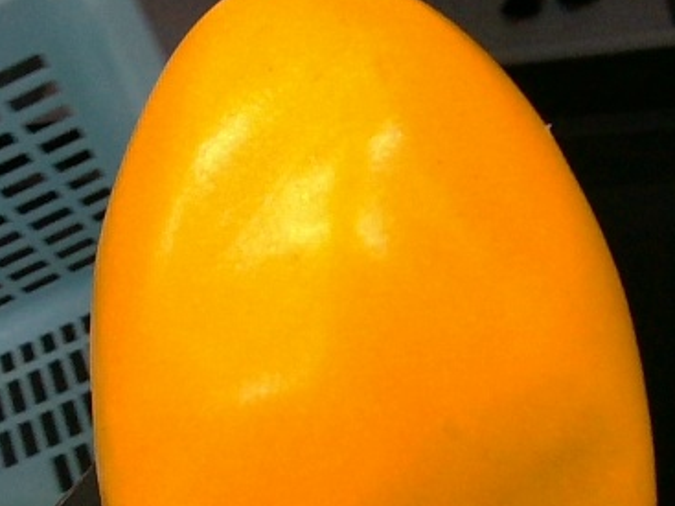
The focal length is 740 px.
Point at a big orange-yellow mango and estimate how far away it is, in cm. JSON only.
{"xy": [368, 354], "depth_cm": 5.9}
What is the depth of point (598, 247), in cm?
6.9
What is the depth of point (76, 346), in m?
0.428
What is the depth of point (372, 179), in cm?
6.0
